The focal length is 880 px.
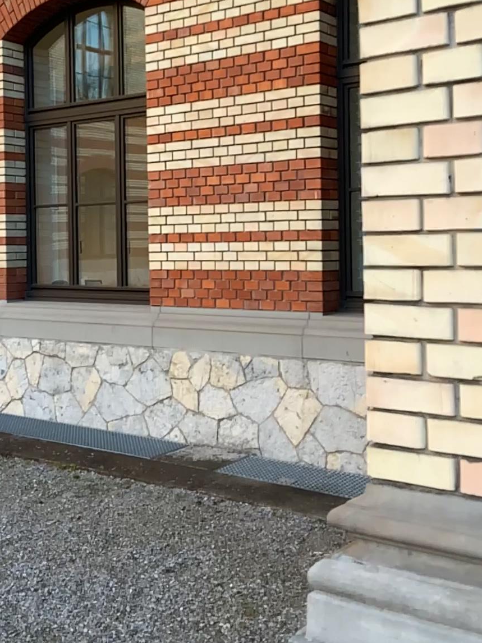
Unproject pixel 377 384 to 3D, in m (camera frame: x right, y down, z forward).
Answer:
(0.27, 0.12, 1.80)

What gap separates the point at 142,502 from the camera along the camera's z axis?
16.7ft

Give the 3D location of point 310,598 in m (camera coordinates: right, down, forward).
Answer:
(0.14, 0.54, 1.81)

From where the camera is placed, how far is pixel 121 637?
3.56 m

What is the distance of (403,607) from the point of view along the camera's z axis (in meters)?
1.69

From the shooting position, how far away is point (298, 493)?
497cm

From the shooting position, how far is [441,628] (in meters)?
1.65

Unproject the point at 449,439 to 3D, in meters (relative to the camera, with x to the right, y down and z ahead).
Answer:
(0.39, 0.22, 1.70)

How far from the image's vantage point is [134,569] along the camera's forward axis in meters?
4.21

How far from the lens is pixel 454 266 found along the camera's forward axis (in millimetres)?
1673

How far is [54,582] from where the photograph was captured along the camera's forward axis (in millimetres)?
4071

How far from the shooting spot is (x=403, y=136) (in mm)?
1706
